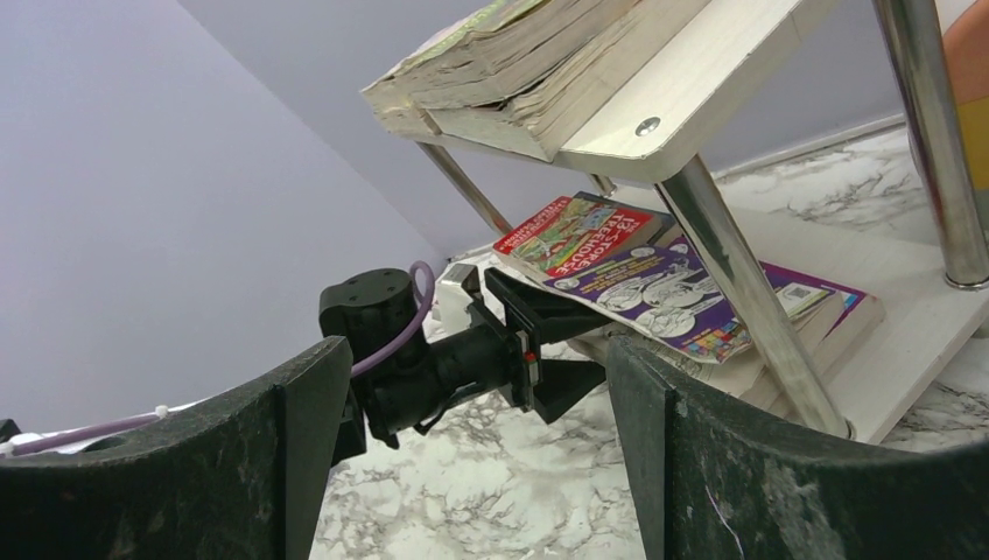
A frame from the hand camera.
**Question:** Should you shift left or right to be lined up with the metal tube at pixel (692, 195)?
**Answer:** right

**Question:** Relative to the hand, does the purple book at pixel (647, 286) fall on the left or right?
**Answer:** right

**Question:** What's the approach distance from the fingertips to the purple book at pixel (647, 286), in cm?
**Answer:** 20.3 cm

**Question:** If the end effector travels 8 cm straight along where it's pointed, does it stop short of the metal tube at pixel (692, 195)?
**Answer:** yes

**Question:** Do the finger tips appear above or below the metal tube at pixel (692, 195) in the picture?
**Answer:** below

